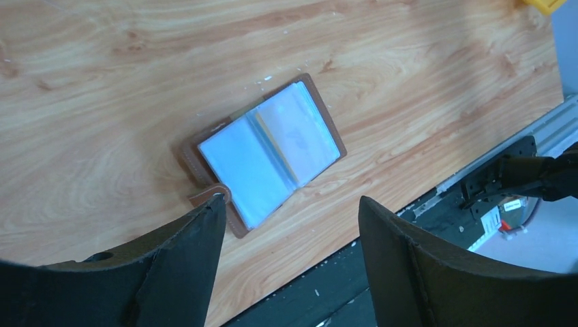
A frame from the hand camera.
the card holder at [211, 185] lateral side = Left.
depth to the card holder at [211, 185] = 10 in.
